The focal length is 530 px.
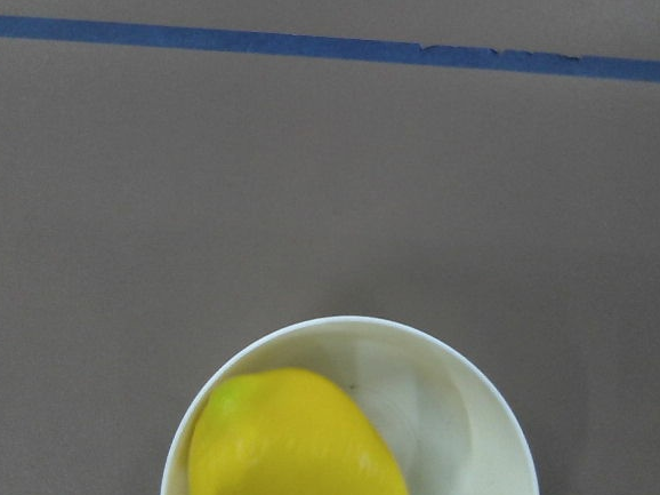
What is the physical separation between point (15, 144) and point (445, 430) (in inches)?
8.50

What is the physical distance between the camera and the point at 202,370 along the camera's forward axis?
8.69 inches

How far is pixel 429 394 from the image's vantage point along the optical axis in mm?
205

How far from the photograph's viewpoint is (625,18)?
0.764 feet

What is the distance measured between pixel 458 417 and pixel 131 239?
5.94 inches

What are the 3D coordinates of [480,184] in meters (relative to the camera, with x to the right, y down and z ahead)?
(0.064, -0.027, 0.226)

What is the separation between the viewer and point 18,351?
222 millimetres

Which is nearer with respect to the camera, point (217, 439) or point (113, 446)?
point (217, 439)

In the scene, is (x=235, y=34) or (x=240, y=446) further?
(x=235, y=34)

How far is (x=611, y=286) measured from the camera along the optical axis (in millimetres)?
222

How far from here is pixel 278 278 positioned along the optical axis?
8.82 inches

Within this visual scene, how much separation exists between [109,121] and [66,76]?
29 mm

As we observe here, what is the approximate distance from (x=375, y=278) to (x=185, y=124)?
0.106 metres

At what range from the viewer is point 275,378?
0.176m

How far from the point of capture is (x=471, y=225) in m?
0.225

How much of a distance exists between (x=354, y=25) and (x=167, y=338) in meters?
0.158

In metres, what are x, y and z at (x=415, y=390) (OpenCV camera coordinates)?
(0.033, 0.056, 0.208)

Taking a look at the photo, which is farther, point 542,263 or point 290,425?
point 542,263

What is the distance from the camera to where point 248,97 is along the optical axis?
231 millimetres

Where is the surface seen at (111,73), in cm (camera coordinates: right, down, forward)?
(-9.6, -7.6, 23.3)

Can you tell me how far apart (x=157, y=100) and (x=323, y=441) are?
0.159 metres
